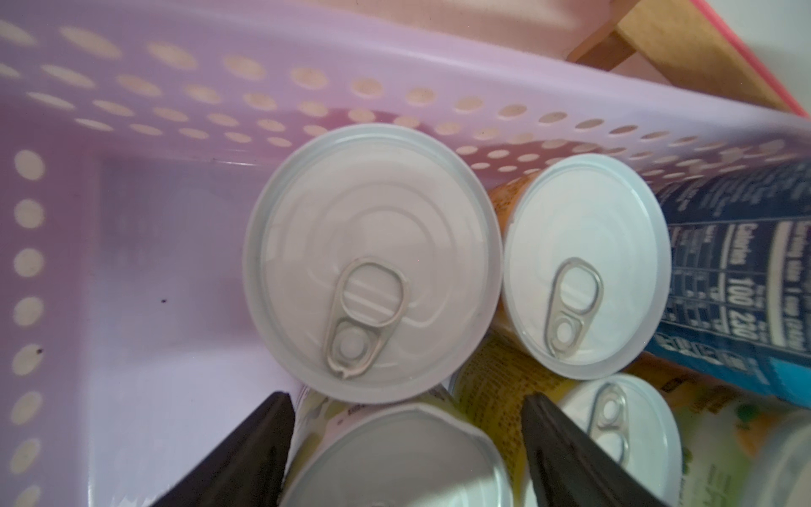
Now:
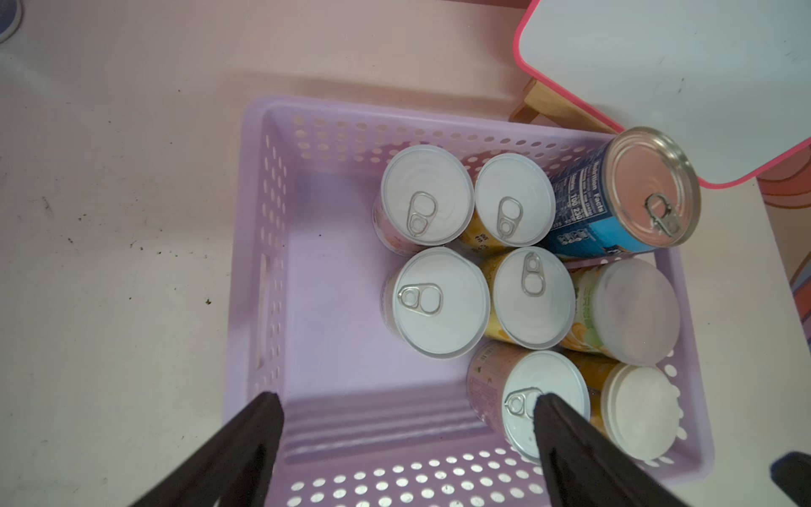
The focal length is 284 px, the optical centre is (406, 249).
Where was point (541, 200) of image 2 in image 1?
[641, 262]
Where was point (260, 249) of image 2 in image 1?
out of view
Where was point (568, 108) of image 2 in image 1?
[714, 50]
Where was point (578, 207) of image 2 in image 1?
[752, 313]
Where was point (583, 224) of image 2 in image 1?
[753, 352]
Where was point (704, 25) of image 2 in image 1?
out of view
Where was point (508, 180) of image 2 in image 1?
[580, 216]
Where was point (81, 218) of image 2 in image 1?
out of view
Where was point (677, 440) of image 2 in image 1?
out of view
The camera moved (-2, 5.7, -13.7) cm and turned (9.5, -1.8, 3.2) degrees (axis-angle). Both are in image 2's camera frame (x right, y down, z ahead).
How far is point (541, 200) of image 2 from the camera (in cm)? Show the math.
Match in image 1: (641, 262)
Lens distortion: small
Without the rotation = (641, 262) rotated by (-9.5, 1.8, -3.2) degrees = (663, 297)
Shift in x = 663 - 541 = 122 px
Pixels from centre = 663 - 406 = 257 px
Depth = (focal length × move right - pixels from centre × move ahead) / shift = (284 × (-2) - 257 × (-13.7)) / 122 = (-568 - (-3520.9)) / 122 = 2952.9 / 122 = 24.2 cm
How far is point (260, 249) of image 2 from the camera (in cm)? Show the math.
Match in image 1: out of view, so can't triangulate
Depth ≈ 17.7 cm
